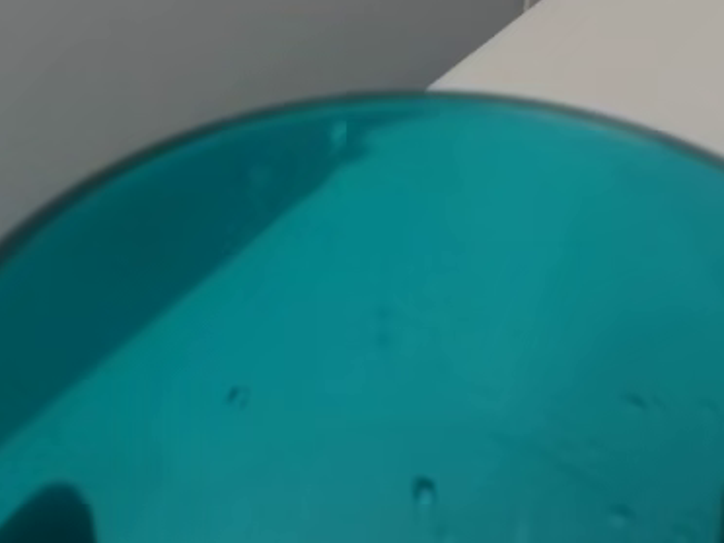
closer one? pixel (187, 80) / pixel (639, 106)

Pixel (639, 106) is closest.

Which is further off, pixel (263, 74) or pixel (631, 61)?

Pixel (263, 74) is the farther one.

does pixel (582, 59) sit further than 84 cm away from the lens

No

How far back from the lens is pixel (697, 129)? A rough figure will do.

It's 34 cm away.

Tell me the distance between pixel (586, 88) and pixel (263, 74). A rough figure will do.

Around 18 cm.

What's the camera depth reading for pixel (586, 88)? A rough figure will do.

That's 36 cm.

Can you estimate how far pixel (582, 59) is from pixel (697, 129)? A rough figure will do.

My estimate is 5 cm.

